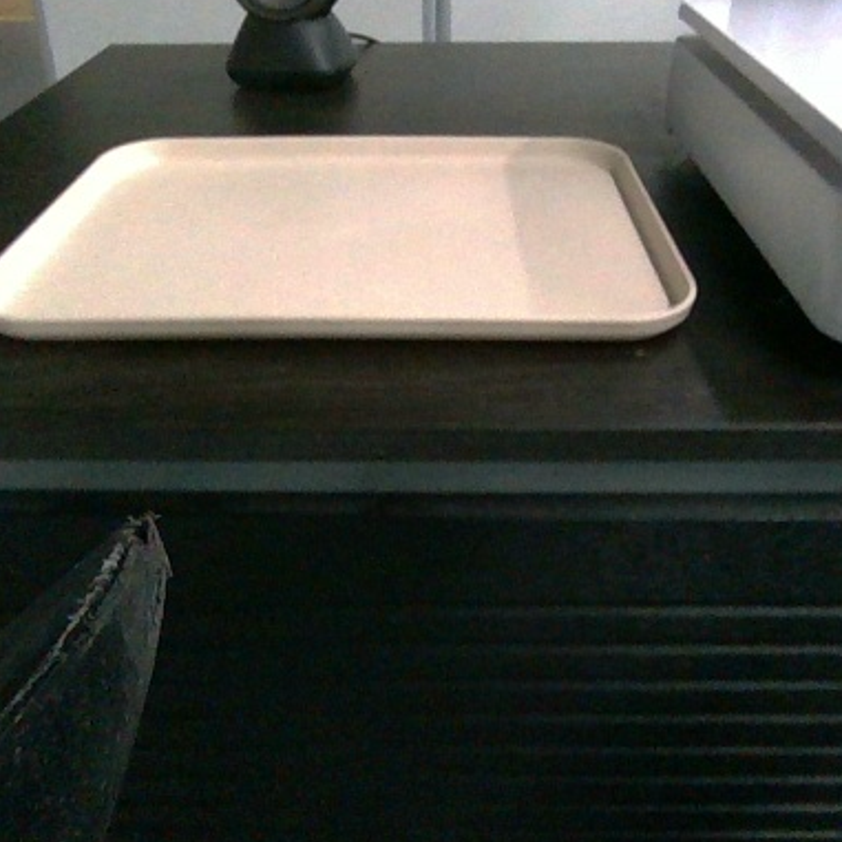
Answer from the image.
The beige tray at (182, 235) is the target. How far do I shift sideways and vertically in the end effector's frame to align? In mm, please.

138 millimetres left and 113 millimetres down

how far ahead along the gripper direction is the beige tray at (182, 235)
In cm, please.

34.3 centimetres

